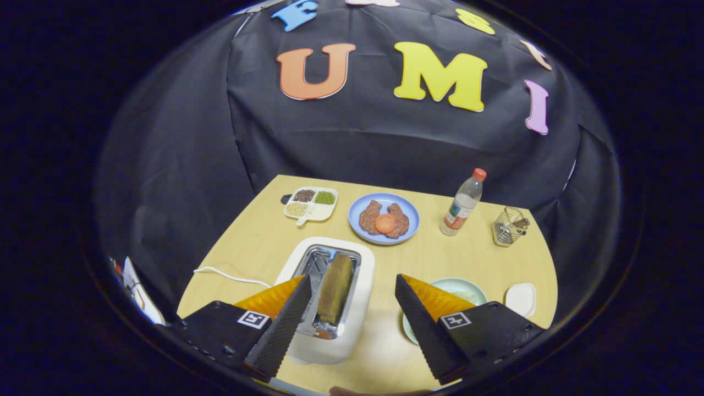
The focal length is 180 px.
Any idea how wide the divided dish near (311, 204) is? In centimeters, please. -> 15.7 centimeters
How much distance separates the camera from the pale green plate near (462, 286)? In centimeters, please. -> 30.1 centimeters
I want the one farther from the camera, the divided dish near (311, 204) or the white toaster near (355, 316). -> The divided dish
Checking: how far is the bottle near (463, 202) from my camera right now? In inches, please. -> 15.0 inches
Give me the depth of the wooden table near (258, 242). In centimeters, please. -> 41.8 centimeters
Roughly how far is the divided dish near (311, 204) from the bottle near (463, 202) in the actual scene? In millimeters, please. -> 429 millimeters
